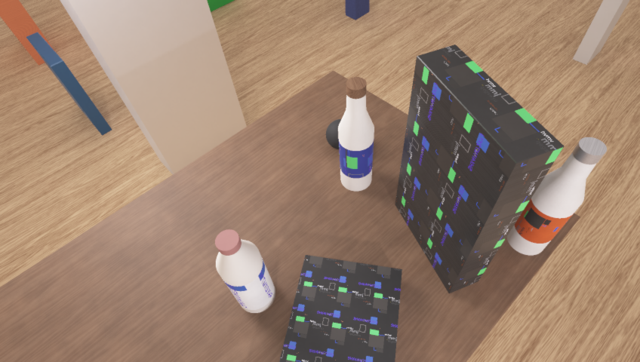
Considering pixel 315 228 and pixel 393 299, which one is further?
pixel 315 228

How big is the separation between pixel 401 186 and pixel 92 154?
1.905 meters

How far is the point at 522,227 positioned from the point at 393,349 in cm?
27.4

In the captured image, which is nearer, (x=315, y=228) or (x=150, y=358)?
(x=150, y=358)

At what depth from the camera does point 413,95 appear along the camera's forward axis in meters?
0.493

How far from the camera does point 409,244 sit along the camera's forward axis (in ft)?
2.149

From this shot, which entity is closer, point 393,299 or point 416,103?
point 416,103

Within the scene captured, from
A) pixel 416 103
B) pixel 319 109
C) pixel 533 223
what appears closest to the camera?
pixel 416 103

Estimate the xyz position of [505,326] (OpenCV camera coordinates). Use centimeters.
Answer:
(64.7, 50.7, 134.0)

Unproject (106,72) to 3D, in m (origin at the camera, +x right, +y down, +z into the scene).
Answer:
(-0.809, -0.414, 1.457)

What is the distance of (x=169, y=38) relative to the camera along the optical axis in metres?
1.423

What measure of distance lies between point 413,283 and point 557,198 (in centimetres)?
24.0

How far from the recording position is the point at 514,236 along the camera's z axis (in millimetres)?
622

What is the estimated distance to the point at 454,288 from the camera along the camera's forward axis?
0.587 m

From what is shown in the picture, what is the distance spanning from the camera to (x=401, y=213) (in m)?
0.684

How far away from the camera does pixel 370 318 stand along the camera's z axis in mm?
556

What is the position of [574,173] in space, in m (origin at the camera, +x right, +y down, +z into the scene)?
(0.322, -0.010, 0.485)

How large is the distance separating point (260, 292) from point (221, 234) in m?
0.126

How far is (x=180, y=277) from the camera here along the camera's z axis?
0.650m

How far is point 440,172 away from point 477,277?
20.2cm

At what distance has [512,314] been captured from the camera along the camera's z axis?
53.66 inches

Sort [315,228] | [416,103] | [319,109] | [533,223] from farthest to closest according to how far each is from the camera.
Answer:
[319,109] > [315,228] > [533,223] > [416,103]

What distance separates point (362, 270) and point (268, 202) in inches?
9.12
